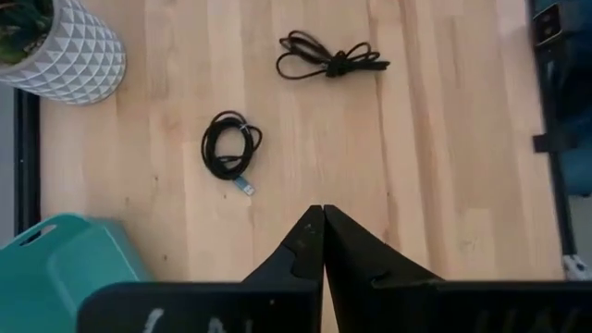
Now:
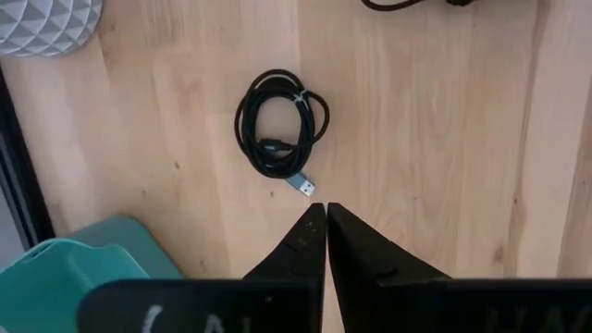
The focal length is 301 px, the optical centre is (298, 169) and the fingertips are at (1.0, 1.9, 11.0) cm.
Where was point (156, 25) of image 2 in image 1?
[155, 88]
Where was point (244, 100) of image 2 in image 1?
[208, 129]
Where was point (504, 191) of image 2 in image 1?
[380, 187]
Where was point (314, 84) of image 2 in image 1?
[253, 121]
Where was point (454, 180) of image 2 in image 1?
[347, 180]
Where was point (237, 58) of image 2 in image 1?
[205, 106]
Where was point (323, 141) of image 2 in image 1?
[259, 157]
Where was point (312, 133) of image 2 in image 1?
[251, 146]
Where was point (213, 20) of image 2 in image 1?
[192, 85]
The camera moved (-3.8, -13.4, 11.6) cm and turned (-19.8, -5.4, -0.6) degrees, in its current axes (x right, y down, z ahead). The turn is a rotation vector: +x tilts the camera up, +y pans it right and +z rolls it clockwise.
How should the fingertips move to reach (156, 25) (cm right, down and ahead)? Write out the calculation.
Match in image 1: (155, 88)
Lens distortion: small
Without the rotation = (155, 88) rotated by (19.8, 5.4, 0.6) degrees = (169, -35)
Disparity in y = -35 - 25 = -60 px
Pixels from centre = -35 - 169 = -204 px
Depth = (focal length * move down - pixels from centre * move ahead) / disparity = (301 * (-13.4) - (-204) * 11.6) / (-60) = (-4033.4 - (-2366.4)) / (-60) = -1667 / (-60) = 27.8 cm
Right of the camera: about -13.2 cm
Down from the camera: about -13.4 cm
Offset = (right, down, depth) - fingertips = (-13.2, -13.4, 27.8) - (1.0, 1.9, 11.0) = (-14.2, -15.3, 16.8) cm
Is that point where the fingertips would close? no
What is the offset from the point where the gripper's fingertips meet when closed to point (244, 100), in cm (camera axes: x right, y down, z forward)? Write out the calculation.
Match in image 1: (208, 129)
Lens distortion: small
Without the rotation = (208, 129) rotated by (19.8, 5.4, 0.6) degrees = (231, 15)
Disparity in y = 15 - 100 = -85 px
Pixels from centre = 15 - 169 = -154 px
Depth = (focal length * move down - pixels from centre * move ahead) / disparity = (301 * (-13.4) - (-154) * 11.6) / (-85) = (-4033.4 - (-1786.4)) / (-85) = -2247 / (-85) = 26.4 cm
Right of the camera = (x - centre x) * depth / focal length = (244 - 298) * 26.4 / 301 = -4.7 cm
Down from the camera = (y - centre y) * depth / focal length = (100 - 169) * 26.4 / 301 = -6.1 cm
Offset = (right, down, depth) - fingertips = (-4.7, -6.1, 26.4) - (1.0, 1.9, 11.0) = (-5.7, -8.0, 15.4) cm
Is that point where the fingertips would close? no
